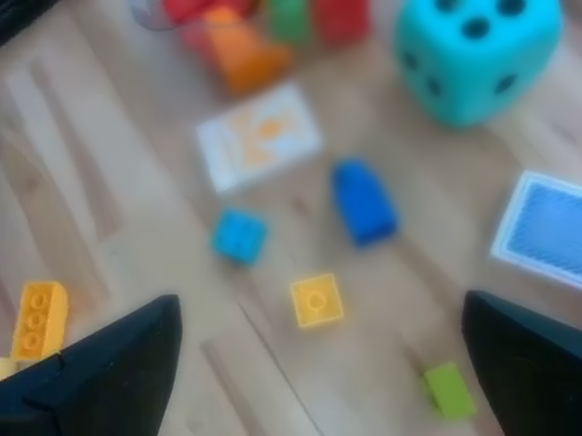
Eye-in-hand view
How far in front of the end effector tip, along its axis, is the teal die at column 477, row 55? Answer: 193 mm
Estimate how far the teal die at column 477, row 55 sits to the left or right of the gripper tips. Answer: 102 mm right
